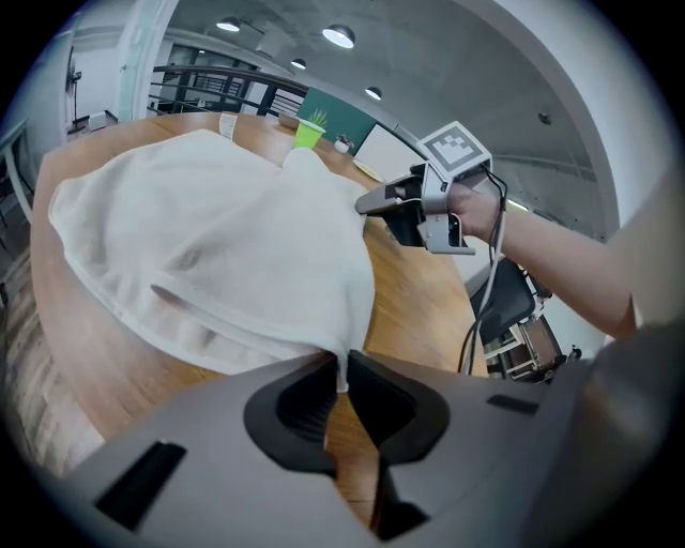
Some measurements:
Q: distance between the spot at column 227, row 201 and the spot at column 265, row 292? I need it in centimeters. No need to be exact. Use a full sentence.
The distance from the spot at column 227, row 201 to the spot at column 265, row 292 is 11 cm.
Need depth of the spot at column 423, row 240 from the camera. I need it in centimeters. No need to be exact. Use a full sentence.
In camera coordinates, the spot at column 423, row 240 has a depth of 19 cm.
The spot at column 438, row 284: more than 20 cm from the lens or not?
yes
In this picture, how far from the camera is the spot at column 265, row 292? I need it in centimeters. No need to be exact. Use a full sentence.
The spot at column 265, row 292 has a depth from the camera of 12 cm.
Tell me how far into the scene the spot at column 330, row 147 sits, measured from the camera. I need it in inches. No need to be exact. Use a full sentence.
The spot at column 330, row 147 appears at a camera distance of 23 in.
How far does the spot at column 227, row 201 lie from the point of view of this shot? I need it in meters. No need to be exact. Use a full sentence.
The distance between the lens and the spot at column 227, row 201 is 0.14 m.
